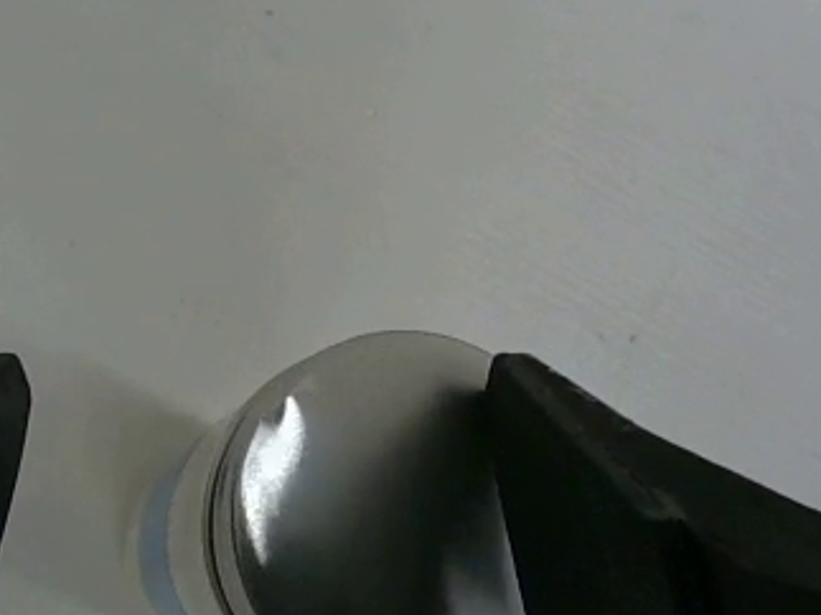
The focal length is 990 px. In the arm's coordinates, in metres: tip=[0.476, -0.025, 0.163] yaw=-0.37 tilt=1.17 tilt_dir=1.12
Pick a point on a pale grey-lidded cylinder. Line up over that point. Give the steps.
Pale grey-lidded cylinder: pixel (321, 547)
Going straight down, the gripper lands at: (252, 378)
Error right in the picture: about 0.009 m
Error up in the picture: about -0.026 m
Picture right, in the arm's axes = (cos(yaw), sin(yaw)) = (cos(-0.37), sin(-0.37)) = (0.932, -0.362)
Picture up, in the arm's axes = (-sin(yaw), cos(yaw)) = (0.362, 0.932)
Move = error right * picture right + error up * picture up = 0.009 * (0.932, -0.362) + (-0.026) * (0.362, 0.932) = (-0.001, -0.027) m
Goal = tip + move = (0.476, -0.025) + (-0.001, -0.027) = (0.475, -0.052) m
Length of the move = sqrt((-0.001)^2 + (-0.027)^2) = 0.027 m
Lined up already (within 0.02 m)? 0.027 >= 0.02, so no
